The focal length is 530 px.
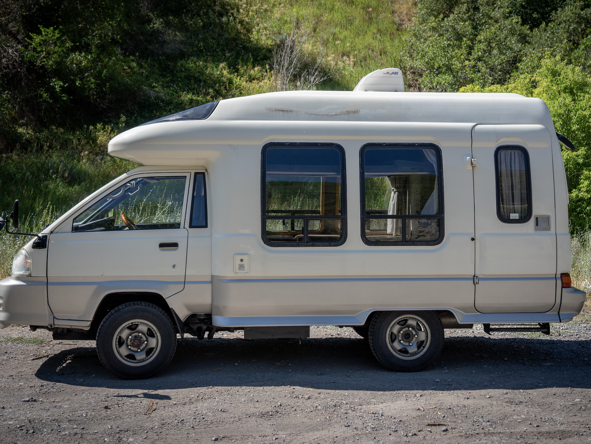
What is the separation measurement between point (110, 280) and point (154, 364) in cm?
99

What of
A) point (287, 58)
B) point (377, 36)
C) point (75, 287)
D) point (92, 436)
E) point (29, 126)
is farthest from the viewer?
point (377, 36)

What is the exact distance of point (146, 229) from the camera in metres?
5.64

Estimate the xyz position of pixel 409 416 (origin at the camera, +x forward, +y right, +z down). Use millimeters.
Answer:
(4577, 989, 1682)

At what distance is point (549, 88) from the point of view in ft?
46.3

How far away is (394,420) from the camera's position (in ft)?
14.8

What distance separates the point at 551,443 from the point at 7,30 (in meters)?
20.0

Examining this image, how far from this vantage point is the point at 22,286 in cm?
548

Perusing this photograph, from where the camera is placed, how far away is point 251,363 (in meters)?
6.27

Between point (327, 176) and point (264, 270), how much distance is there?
1195mm

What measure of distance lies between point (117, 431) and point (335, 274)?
2.49 meters

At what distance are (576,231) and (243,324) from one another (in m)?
12.4

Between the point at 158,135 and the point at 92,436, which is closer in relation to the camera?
the point at 92,436

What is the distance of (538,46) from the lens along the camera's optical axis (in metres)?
20.4

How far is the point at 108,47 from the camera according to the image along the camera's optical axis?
781 inches

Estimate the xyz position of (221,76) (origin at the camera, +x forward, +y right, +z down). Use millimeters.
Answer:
(22685, -3130, -6139)

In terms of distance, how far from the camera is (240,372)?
19.4 feet

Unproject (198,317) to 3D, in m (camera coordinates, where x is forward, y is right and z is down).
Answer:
(5.77, -1.04, 1.02)

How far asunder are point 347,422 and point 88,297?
290 centimetres

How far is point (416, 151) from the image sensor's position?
18.6 ft

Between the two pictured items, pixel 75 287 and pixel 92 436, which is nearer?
pixel 92 436

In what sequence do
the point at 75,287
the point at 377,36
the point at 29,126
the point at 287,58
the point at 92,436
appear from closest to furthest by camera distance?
the point at 92,436, the point at 75,287, the point at 29,126, the point at 287,58, the point at 377,36
